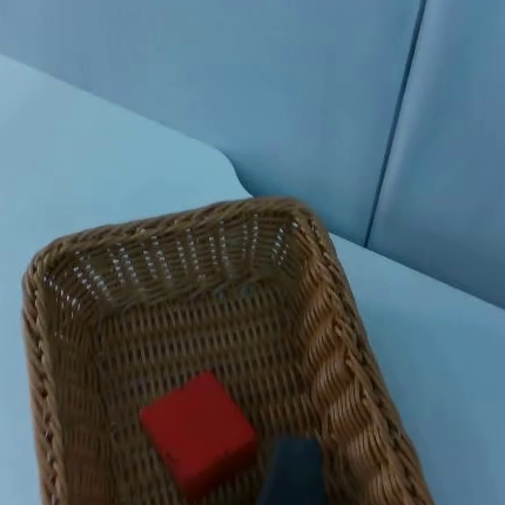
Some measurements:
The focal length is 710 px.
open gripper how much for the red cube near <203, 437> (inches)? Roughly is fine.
2 inches
